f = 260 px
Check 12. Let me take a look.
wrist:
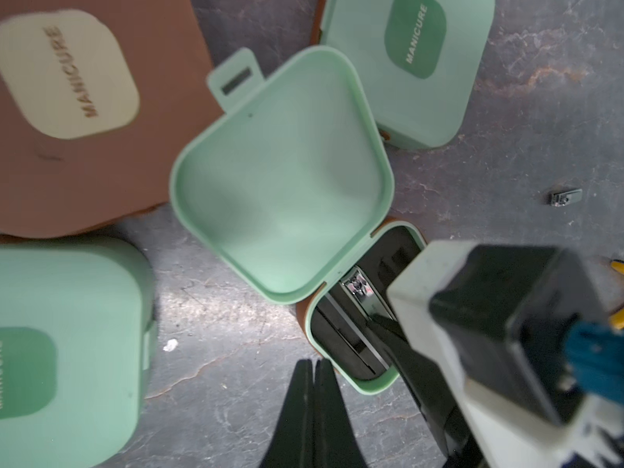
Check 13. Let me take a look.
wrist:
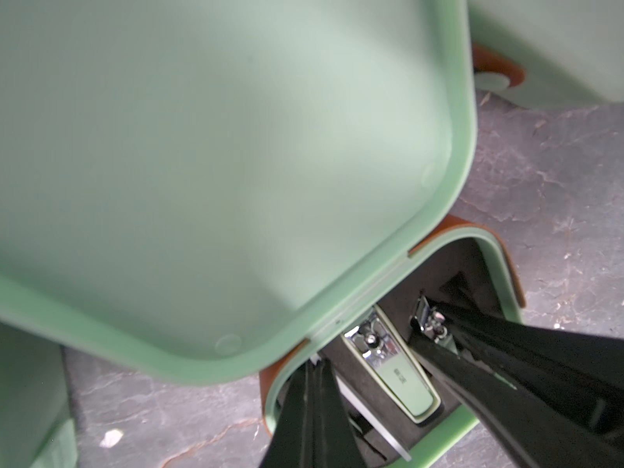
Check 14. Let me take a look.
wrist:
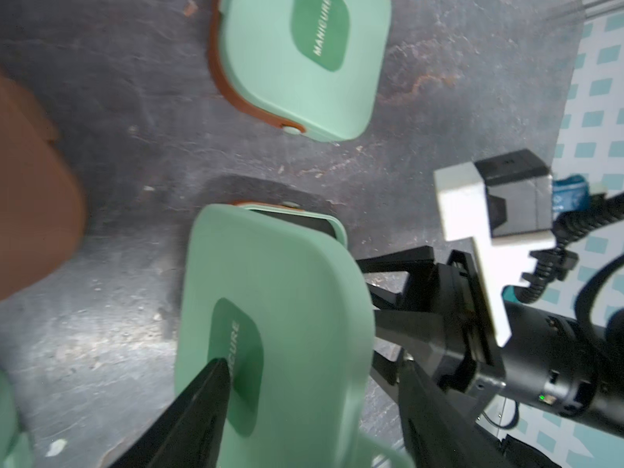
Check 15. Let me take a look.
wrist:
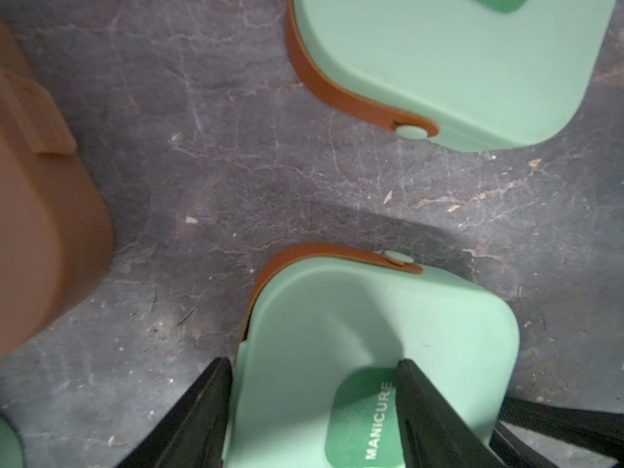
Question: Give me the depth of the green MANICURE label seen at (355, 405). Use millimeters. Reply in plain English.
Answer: Somewhere near 93 mm.

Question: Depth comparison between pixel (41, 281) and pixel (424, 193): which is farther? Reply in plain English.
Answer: I'd go with pixel (424, 193).

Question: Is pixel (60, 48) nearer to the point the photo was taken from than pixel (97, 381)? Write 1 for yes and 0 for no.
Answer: 1

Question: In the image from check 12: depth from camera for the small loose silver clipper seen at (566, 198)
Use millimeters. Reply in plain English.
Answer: It's roughly 265 mm from the lens.

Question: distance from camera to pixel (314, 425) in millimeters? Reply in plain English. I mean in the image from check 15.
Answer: The camera is 92 mm from pixel (314, 425).

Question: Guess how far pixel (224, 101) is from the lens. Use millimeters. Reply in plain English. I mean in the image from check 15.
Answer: 89 mm.

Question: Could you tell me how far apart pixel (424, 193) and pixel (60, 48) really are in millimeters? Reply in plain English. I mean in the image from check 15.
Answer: It's about 133 mm.

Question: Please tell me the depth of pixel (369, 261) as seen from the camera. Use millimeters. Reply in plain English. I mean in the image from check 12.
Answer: 186 mm, roughly.

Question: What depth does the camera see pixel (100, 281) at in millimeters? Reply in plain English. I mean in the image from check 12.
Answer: It's 116 mm away.

